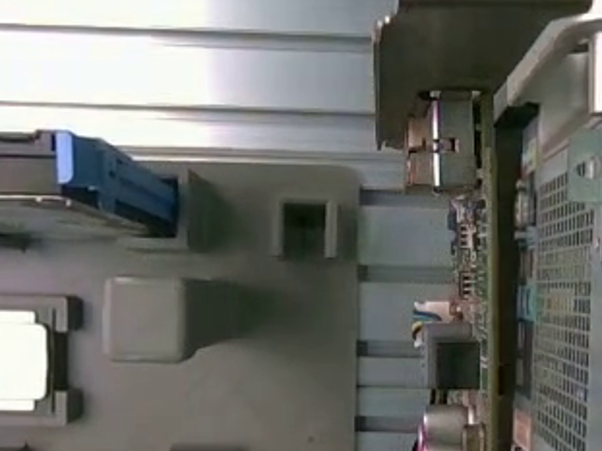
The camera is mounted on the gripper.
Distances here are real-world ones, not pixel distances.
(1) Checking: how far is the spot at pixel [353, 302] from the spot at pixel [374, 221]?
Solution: Close to 4.4 centimetres.
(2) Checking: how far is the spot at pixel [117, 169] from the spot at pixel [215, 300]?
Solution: Close to 7.7 centimetres.
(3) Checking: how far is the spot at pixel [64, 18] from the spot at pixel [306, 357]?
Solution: Close to 21.7 centimetres.
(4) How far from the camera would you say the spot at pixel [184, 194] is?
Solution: Looks like 36.7 centimetres.
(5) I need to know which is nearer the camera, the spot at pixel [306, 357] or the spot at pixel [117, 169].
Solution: The spot at pixel [117, 169].
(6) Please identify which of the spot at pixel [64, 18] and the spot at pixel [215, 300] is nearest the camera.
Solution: The spot at pixel [215, 300], it seems.
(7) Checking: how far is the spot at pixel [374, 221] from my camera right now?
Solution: I'd estimate 40.3 centimetres.
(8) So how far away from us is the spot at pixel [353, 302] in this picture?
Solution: 39.5 centimetres or so.
